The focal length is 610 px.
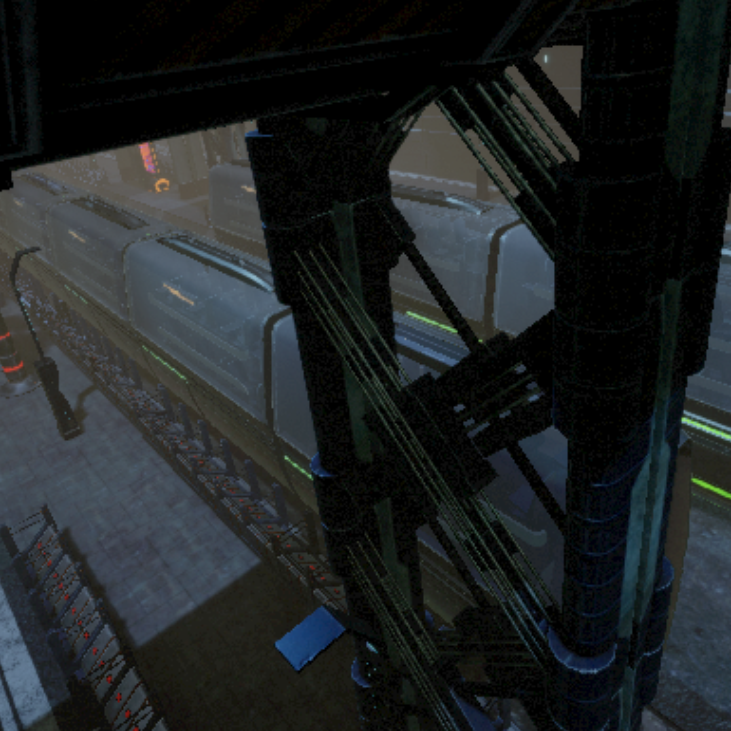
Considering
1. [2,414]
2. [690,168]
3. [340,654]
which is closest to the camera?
[690,168]

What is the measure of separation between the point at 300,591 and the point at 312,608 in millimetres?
388

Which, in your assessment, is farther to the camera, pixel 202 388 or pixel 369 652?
pixel 202 388

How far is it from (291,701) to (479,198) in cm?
2633

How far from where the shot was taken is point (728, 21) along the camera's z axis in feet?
7.88

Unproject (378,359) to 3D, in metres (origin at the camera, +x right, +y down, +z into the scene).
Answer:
(0.10, -0.06, 4.40)

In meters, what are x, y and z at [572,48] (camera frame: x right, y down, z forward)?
(10.56, -16.23, 29.05)

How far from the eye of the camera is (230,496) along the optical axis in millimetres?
14639

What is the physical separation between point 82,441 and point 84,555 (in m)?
4.78

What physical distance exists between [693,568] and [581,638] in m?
11.6

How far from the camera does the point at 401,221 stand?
482cm

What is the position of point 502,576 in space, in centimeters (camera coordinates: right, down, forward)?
(91, 137, 415)

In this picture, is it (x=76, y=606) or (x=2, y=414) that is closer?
(x=76, y=606)

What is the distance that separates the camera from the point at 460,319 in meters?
4.71

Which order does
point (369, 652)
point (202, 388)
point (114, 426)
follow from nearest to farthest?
point (369, 652)
point (202, 388)
point (114, 426)

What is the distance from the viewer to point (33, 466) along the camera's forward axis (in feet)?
58.2

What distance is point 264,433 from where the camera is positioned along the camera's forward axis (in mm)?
14831

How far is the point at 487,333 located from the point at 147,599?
418 inches

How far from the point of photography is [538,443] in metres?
10.4

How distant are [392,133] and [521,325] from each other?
556 inches

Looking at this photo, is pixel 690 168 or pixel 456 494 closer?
pixel 690 168

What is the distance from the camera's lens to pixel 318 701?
11.0m

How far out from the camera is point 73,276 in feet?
84.8
